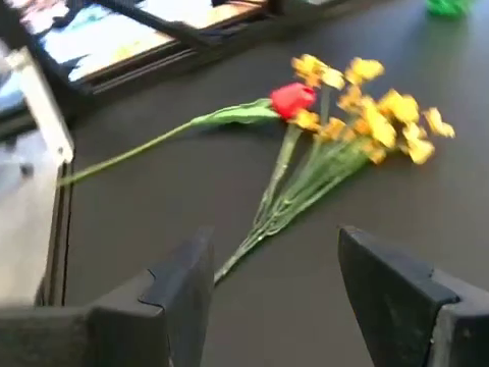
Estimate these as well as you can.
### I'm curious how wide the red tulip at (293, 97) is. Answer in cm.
approximately 3.0 cm

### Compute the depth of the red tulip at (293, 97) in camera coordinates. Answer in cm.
approximately 34.7 cm

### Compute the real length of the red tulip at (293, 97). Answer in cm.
approximately 4.6 cm

